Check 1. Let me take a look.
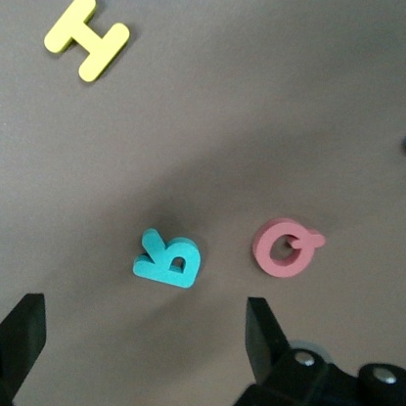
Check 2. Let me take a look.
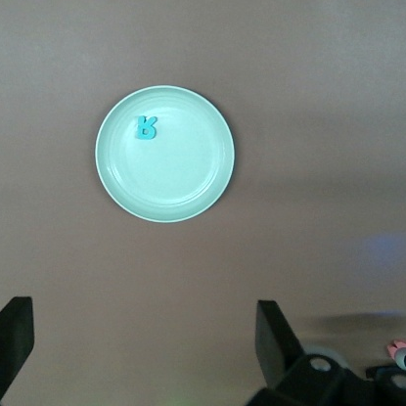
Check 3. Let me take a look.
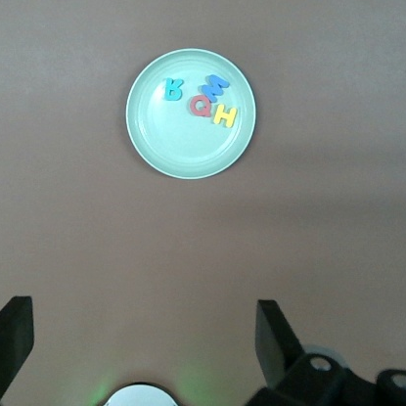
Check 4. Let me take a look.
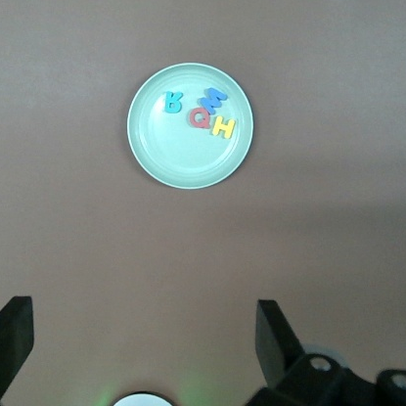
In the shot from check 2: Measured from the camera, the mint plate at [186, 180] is 0.572 metres away.
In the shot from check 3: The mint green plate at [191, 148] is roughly 0.202 metres across.
